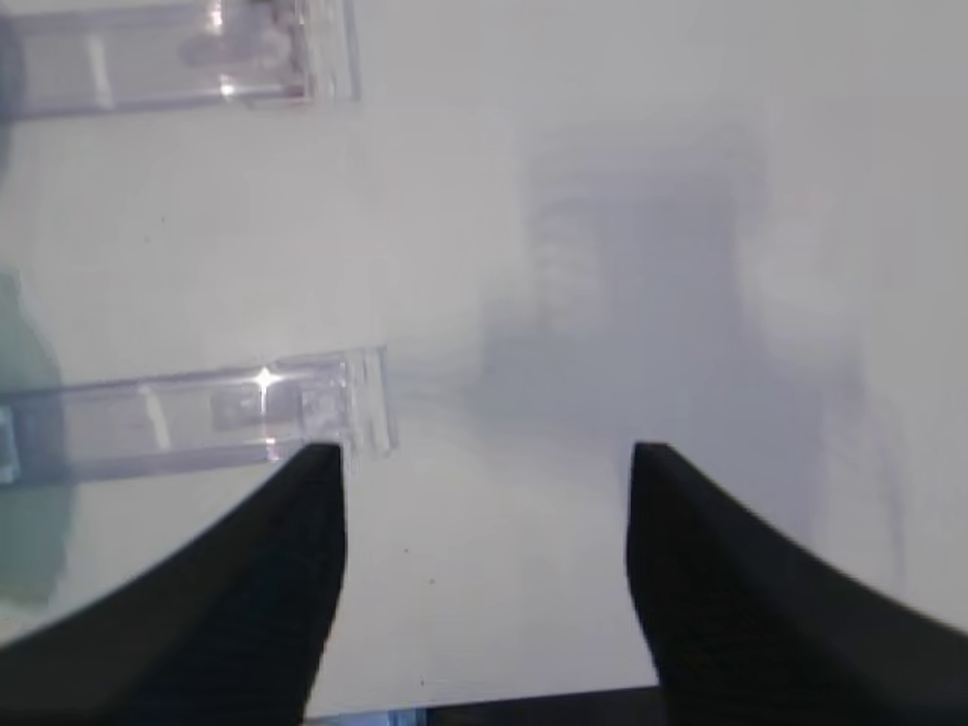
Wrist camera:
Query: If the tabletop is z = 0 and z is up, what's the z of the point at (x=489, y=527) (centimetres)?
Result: 0.0 cm
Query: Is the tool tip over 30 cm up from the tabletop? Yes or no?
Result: no
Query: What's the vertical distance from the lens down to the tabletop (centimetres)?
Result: 26.0 cm
